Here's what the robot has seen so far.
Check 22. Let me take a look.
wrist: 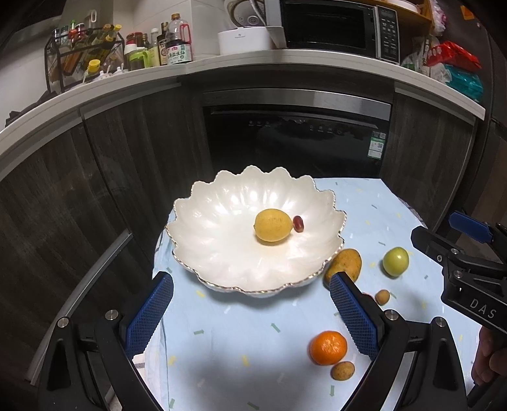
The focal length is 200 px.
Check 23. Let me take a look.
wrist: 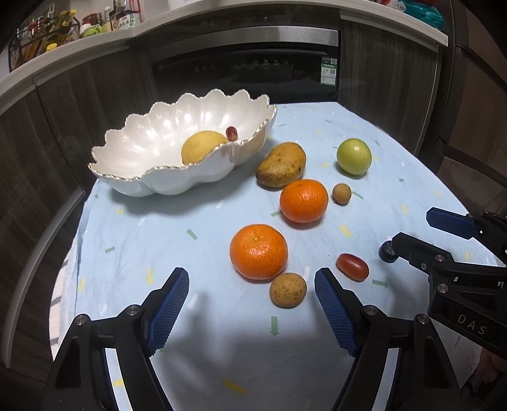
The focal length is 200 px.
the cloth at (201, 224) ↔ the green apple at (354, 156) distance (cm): 19.4
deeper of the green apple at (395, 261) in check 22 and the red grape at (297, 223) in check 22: red grape
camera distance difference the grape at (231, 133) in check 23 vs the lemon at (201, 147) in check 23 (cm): 9.3
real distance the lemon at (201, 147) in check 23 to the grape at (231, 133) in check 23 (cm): 10.9
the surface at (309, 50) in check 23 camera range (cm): 40.3
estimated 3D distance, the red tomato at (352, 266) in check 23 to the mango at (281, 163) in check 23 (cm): 13.2
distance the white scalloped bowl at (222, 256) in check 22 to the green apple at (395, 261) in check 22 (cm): 28.3
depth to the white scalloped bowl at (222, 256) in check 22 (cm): 31.4
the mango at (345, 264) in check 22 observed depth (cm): 26.2
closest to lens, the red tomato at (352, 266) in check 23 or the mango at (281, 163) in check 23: red tomato
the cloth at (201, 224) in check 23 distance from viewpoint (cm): 20.1
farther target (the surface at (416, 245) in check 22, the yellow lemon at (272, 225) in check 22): yellow lemon at (272, 225) in check 22
